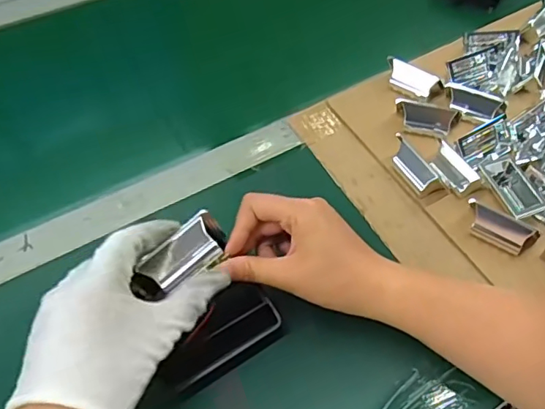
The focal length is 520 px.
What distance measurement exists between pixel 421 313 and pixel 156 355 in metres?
0.172

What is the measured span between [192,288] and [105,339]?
2.33 inches

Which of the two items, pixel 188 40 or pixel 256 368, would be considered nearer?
pixel 256 368

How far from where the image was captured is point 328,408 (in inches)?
14.82

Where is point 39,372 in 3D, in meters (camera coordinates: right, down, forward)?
(-0.122, 0.090, 0.317)

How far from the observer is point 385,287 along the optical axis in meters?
0.355

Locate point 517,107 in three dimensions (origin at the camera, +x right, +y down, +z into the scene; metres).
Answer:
(0.265, -0.105, 0.518)

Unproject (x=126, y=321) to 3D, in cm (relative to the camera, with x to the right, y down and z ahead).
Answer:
(-8.0, 6.7, 32.4)

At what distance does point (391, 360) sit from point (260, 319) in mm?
105

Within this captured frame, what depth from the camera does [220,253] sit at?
0.380 m

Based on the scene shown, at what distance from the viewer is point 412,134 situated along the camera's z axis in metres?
0.500

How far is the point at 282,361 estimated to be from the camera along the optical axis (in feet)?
1.295

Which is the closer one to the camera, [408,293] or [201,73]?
[408,293]

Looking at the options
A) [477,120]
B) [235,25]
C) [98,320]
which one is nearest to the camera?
[98,320]

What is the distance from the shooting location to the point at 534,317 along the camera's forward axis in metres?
0.335

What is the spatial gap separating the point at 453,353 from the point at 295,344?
0.389ft

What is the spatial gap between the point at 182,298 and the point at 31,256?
201 mm

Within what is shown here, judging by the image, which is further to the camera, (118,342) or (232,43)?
(232,43)

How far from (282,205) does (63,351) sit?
15.3 centimetres

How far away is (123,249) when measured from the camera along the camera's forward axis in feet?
1.131

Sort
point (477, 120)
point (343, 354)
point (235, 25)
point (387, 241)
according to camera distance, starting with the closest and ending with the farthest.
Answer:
point (343, 354) < point (387, 241) < point (477, 120) < point (235, 25)

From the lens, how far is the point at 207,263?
1.238 feet

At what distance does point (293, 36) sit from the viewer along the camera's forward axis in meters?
0.987
